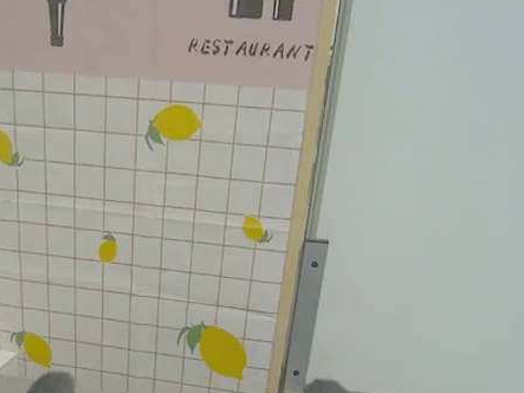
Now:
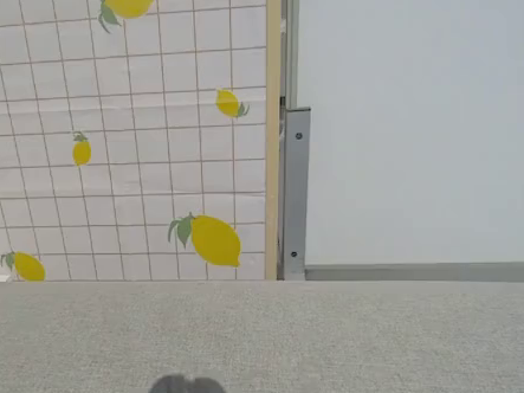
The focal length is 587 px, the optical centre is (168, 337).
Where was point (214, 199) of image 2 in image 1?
[227, 313]
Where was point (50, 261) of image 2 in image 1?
[59, 345]
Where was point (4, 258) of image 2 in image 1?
[14, 336]
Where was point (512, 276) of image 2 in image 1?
out of view
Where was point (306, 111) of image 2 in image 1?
[325, 243]
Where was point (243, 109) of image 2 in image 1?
[266, 236]
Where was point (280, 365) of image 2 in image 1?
out of view
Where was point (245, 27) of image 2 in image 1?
[278, 164]
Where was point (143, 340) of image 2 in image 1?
out of view
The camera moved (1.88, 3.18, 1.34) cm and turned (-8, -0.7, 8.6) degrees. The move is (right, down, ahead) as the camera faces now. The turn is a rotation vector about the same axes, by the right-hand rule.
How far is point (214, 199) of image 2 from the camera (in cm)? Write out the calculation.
Match in image 1: (227, 313)
Lens distortion: small
With the camera's turn undone = (227, 313) rotated by (8, 0.7, -8.6) degrees = (225, 221)
Parallax in y = 221 - 199 = 22 px
Pixels from centre = 221 - 337 = -116 px
Depth = (focal length * move down - pixels from centre * move ahead) / parallax = (587 * 3.18 - (-116) * 1.34) / 22 = (1866.66 - (-155.44)) / 22 = 2022.1 / 22 = 91.9 cm
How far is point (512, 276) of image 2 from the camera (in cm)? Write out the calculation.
Match in image 1: out of view, so can't triangulate
Estimated depth: about 110.3 cm
